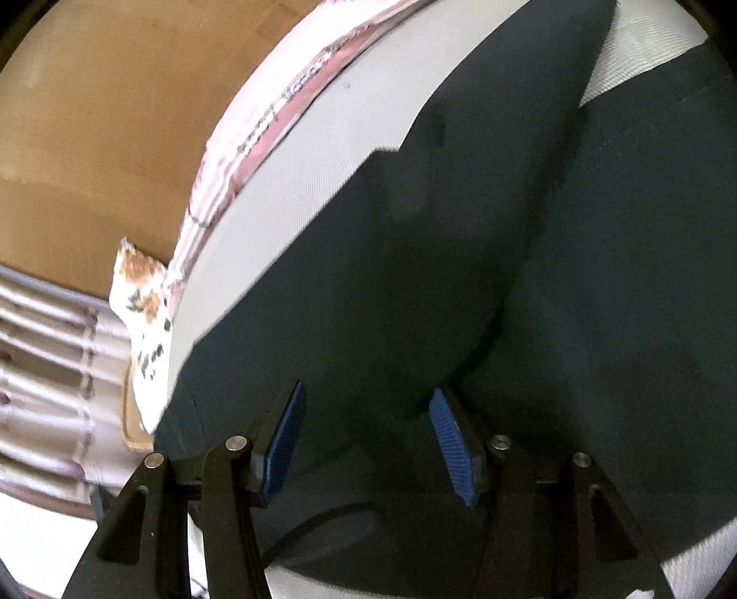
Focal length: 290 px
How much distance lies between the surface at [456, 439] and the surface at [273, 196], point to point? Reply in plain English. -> Around 33.3 cm, point to point.
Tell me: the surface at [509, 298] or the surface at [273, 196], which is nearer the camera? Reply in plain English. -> That's the surface at [509, 298].
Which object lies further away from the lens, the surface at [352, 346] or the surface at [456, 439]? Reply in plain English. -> Farther: the surface at [352, 346]
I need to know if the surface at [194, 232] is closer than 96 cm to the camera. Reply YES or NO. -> YES
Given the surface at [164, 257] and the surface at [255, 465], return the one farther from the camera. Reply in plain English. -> That would be the surface at [164, 257].
